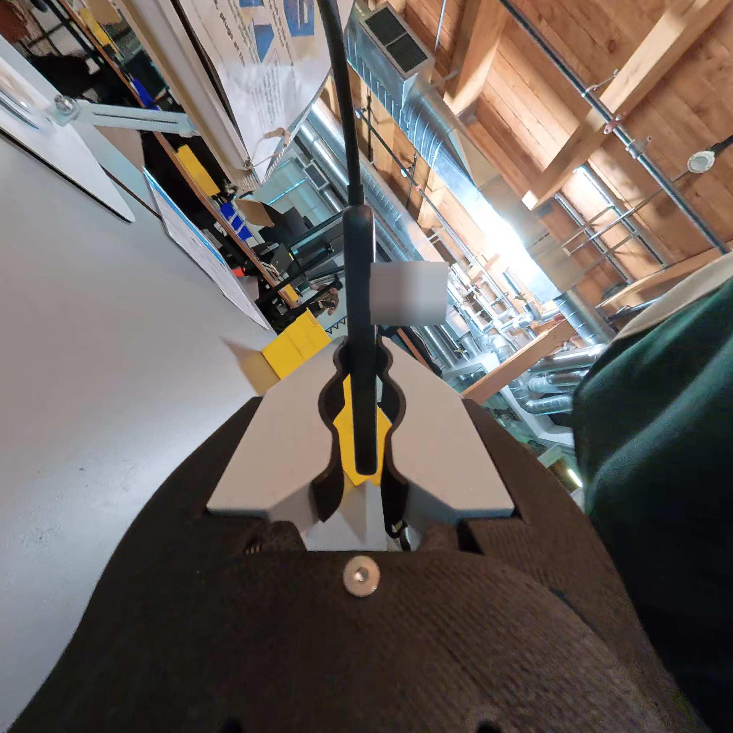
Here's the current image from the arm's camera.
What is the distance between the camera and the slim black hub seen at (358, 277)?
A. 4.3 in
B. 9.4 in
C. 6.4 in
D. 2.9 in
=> A. 4.3 in
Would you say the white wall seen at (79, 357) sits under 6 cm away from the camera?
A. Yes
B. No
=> B. No
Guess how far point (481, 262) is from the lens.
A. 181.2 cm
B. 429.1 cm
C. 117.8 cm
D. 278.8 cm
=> B. 429.1 cm
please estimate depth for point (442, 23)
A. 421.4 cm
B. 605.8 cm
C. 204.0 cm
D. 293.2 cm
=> D. 293.2 cm
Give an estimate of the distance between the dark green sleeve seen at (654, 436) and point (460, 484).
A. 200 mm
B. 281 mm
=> A. 200 mm
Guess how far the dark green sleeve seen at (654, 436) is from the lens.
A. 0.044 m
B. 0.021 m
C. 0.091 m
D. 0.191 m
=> D. 0.191 m
